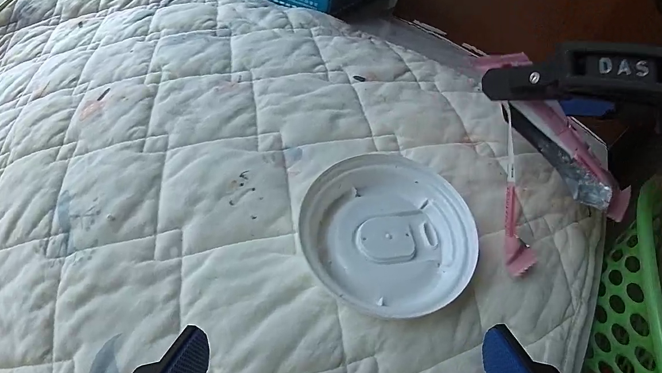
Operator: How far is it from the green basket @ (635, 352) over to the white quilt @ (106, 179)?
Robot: 35.9 cm.
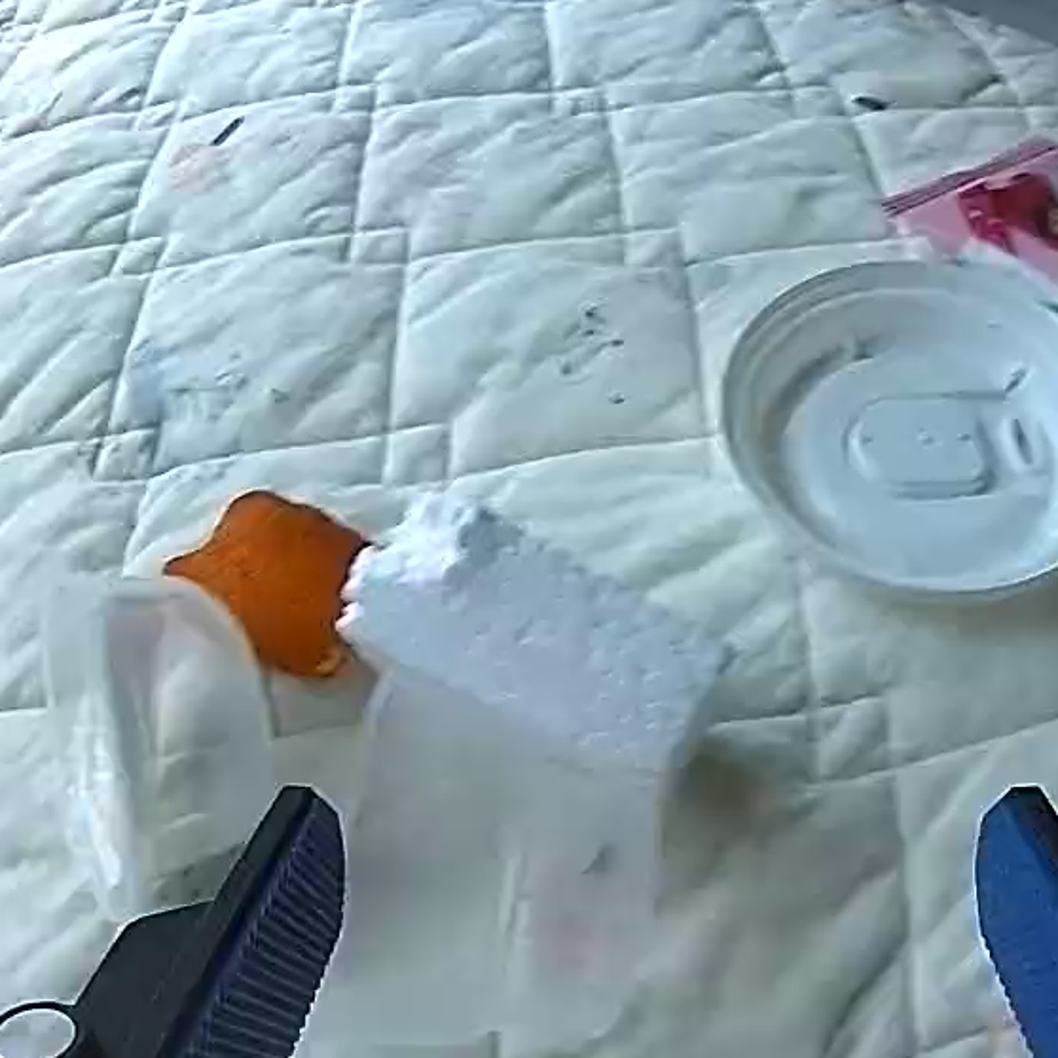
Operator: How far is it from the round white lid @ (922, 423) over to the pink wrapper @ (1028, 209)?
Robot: 7.8 cm.
